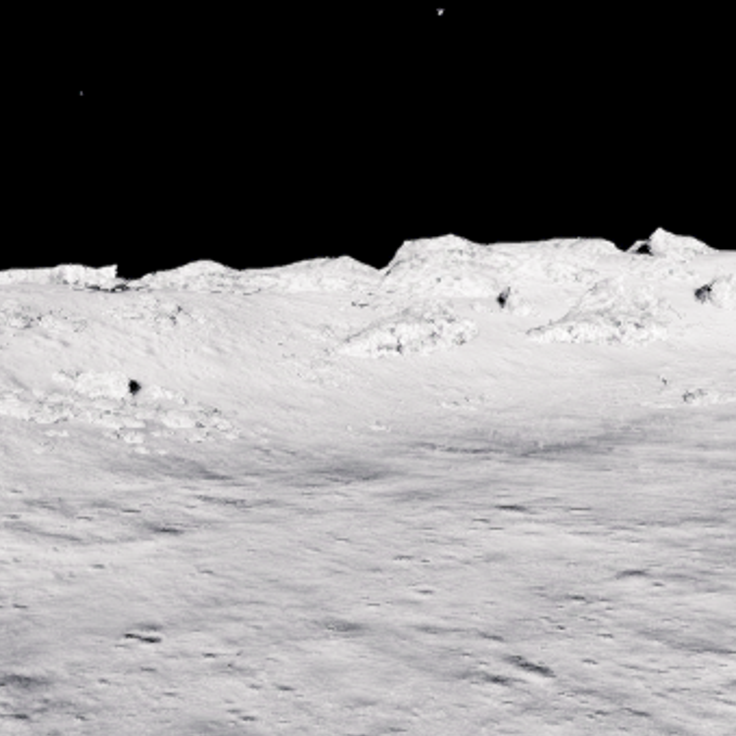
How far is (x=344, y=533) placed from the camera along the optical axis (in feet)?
67.5

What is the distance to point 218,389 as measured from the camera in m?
38.1

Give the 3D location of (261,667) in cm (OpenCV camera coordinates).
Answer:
(-211, 592, 1286)

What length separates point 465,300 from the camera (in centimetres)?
6298

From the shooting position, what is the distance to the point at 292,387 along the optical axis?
134 feet

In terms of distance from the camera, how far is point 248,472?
2741cm

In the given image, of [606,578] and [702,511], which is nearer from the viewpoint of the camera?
[606,578]

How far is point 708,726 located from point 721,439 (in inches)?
1043

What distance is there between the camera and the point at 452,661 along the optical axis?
1347cm

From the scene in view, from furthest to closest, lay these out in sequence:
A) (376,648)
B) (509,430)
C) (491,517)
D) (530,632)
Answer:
(509,430) → (491,517) → (530,632) → (376,648)

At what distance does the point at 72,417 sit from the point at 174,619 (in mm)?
18247

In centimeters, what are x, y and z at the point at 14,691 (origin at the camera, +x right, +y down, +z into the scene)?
(-643, 586, 1163)

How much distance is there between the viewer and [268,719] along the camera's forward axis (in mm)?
11207

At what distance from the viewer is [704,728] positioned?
11859mm

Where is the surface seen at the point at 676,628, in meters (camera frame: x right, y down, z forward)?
(7.06, 6.01, 15.34)

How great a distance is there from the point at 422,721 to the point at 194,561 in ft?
28.9

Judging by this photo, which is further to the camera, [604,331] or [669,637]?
[604,331]

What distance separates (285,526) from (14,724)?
11.0 m

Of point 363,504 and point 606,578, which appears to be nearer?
point 606,578

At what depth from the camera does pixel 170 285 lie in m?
60.2

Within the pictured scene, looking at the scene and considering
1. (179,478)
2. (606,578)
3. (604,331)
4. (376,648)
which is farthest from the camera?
(604,331)

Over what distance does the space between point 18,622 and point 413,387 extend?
3210 centimetres

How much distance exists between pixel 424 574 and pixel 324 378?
1016 inches
